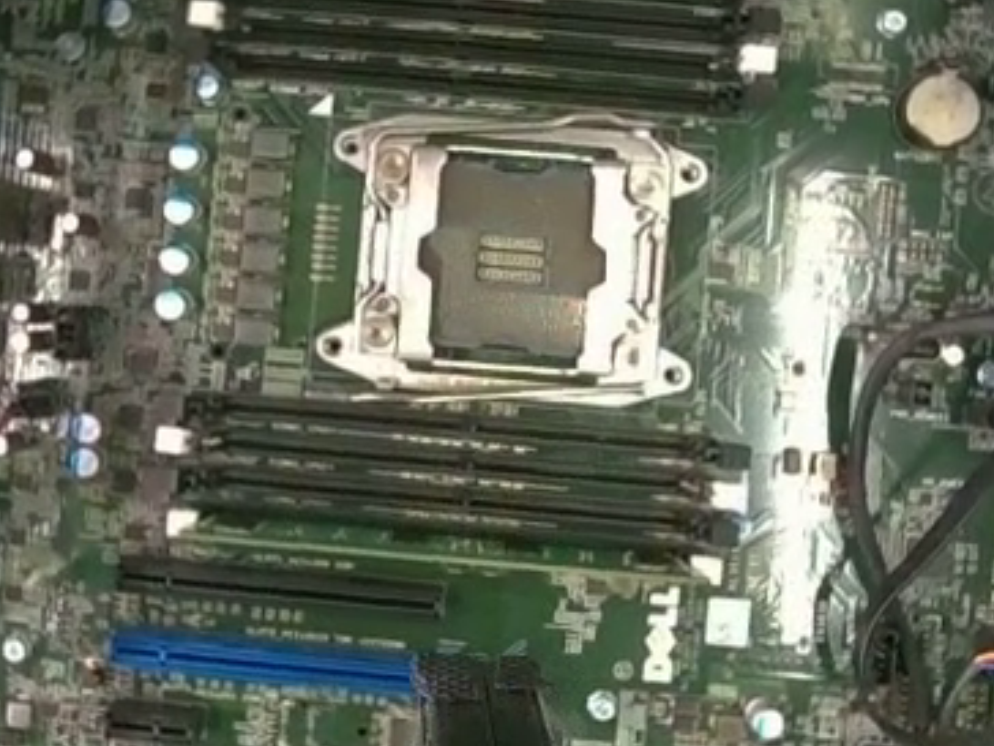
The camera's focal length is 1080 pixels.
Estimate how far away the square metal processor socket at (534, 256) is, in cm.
29.6
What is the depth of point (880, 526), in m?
0.296
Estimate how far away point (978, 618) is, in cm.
29.5
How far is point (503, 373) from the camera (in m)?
0.297
